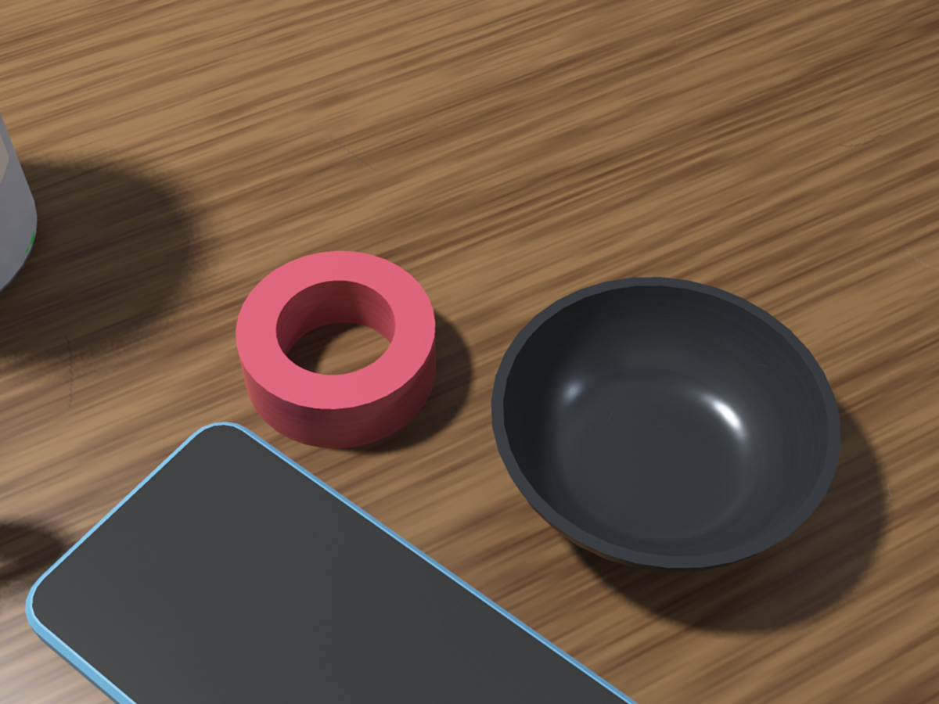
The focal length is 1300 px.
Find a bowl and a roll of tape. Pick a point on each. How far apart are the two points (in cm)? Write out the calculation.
Bowl: at (665, 423), depth ≈ 34.8 cm
Roll of tape: at (325, 302), depth ≈ 36.4 cm
Gap in the image plane ≈ 9.9 cm
Depth gap = 36.4 - 34.8 = 1.6 cm
Total distance = sqrt(gap in the image plane^2 + depth gap^2) = sqrt(9.9^2 + 1.6^2) = 10.0 cm
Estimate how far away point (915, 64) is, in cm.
44.0
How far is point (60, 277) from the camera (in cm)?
38.2
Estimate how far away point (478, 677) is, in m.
0.301
